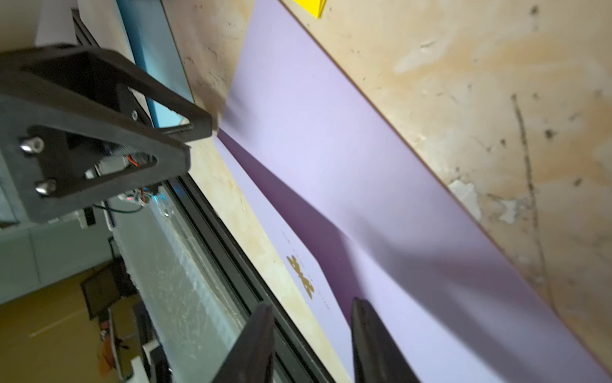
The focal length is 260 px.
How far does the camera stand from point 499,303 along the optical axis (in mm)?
86

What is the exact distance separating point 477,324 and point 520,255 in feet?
0.099

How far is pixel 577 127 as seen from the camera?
0.061 metres

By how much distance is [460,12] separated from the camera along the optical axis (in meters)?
0.070

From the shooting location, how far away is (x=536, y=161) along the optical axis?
0.224 ft

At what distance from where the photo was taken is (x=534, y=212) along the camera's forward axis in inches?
2.83

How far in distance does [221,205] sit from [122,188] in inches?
3.17

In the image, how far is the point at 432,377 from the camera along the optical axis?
0.113 m

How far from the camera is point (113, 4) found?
0.928 feet

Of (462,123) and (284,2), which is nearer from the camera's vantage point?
(462,123)

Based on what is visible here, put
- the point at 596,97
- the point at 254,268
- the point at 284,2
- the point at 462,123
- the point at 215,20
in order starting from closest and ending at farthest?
1. the point at 596,97
2. the point at 462,123
3. the point at 284,2
4. the point at 215,20
5. the point at 254,268

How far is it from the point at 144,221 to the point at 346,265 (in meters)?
0.402

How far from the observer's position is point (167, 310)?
467 millimetres

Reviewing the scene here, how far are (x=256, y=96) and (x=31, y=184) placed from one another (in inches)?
4.52

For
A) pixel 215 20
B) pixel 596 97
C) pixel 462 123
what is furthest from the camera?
pixel 215 20

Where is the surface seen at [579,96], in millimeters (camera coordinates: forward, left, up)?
(59, -66, 21)

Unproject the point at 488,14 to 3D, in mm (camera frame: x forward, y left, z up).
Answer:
(65, -50, 45)

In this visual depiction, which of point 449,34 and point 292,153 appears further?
point 292,153

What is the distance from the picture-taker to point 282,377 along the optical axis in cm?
21.3

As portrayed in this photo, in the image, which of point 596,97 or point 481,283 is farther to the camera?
point 481,283

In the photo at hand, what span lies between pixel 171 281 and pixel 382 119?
1.299 ft

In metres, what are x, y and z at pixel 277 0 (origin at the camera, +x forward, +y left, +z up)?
(0.115, 0.014, 0.084)

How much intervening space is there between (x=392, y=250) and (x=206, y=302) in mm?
249
